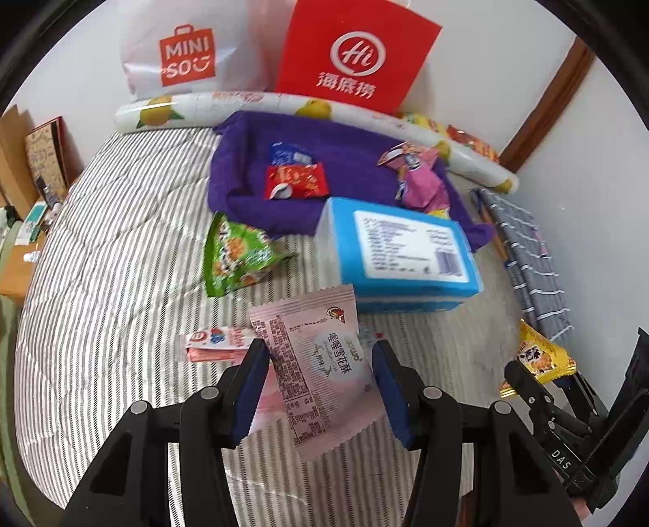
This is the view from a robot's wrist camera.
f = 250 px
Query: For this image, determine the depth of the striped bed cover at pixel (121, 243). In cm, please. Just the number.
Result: 19.3
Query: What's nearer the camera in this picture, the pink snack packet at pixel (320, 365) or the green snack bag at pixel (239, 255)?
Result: pink snack packet
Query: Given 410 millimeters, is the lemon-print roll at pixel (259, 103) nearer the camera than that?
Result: Yes
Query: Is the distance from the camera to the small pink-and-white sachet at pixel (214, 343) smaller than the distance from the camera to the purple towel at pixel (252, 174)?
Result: Yes
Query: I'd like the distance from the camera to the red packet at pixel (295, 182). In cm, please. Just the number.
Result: 25.4
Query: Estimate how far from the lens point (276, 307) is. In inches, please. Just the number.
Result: 4.8
